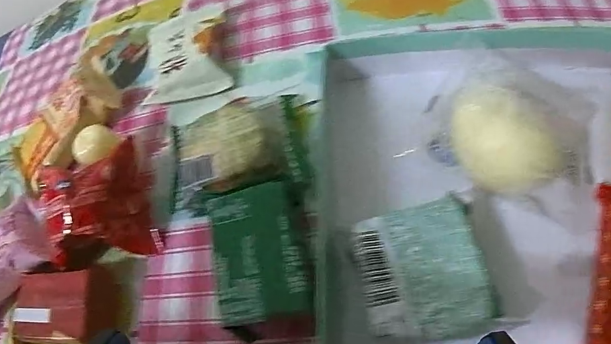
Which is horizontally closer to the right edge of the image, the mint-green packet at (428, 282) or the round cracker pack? the mint-green packet
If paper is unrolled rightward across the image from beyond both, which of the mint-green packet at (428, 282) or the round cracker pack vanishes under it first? the round cracker pack
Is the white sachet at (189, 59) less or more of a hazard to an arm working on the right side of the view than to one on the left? less
